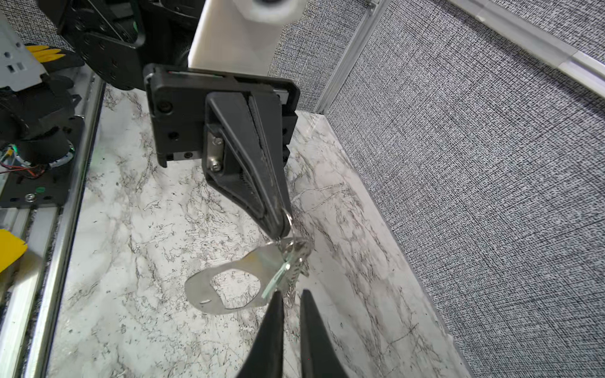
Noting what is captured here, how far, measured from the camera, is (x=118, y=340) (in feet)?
0.943

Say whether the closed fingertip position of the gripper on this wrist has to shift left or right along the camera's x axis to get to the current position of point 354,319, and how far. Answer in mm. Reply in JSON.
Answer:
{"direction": "right", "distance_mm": 126}

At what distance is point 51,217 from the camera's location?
33.5 centimetres

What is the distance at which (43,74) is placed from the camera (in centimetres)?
28.9

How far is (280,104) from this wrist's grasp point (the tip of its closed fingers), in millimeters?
106

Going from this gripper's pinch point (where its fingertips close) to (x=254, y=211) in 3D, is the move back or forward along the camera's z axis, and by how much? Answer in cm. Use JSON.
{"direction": "forward", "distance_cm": 2.8}

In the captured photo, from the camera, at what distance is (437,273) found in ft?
1.864

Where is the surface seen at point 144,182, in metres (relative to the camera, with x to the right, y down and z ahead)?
(-0.301, 0.003, 0.426)

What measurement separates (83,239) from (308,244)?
0.399m

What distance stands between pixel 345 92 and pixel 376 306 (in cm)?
69.8

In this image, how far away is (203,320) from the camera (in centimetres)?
33.7

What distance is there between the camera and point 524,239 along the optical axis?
17.01 inches

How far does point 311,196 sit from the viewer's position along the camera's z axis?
23.28 inches

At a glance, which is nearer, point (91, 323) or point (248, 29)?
point (248, 29)

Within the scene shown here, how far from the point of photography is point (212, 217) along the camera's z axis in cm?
44.2

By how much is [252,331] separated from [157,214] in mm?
264

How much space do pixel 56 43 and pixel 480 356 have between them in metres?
1.218

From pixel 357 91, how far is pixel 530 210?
0.570m

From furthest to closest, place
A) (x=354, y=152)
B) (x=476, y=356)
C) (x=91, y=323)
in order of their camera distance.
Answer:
(x=354, y=152) → (x=476, y=356) → (x=91, y=323)

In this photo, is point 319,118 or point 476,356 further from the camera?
point 319,118

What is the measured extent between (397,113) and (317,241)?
45.3 cm

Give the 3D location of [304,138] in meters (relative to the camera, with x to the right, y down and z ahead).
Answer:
(0.039, -0.139, 0.741)

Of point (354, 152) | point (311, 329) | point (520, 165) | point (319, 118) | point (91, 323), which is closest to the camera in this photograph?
point (311, 329)

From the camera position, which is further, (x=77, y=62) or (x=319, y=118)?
(x=319, y=118)

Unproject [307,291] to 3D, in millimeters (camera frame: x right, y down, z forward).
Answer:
(6, 47, 97)

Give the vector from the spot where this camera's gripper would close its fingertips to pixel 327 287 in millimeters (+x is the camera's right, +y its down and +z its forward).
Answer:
(73, 163, 360)

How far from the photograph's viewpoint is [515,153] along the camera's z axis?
44.0 cm
